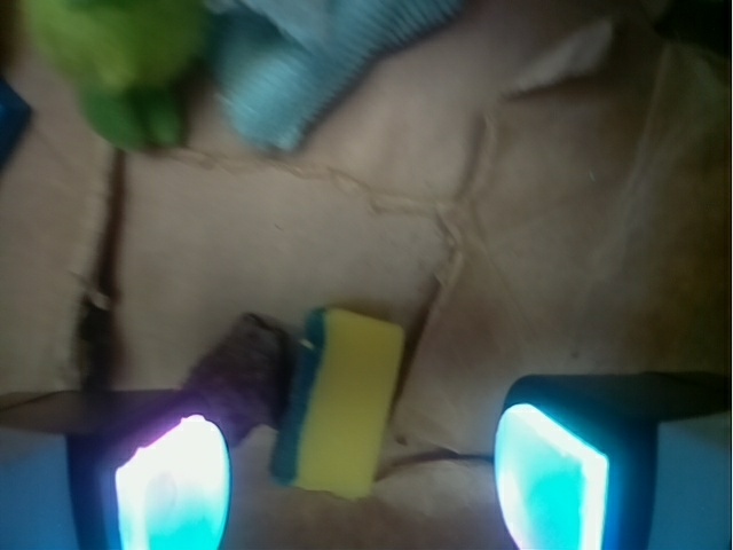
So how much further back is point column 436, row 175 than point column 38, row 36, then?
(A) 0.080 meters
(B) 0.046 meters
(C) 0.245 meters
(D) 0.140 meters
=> B
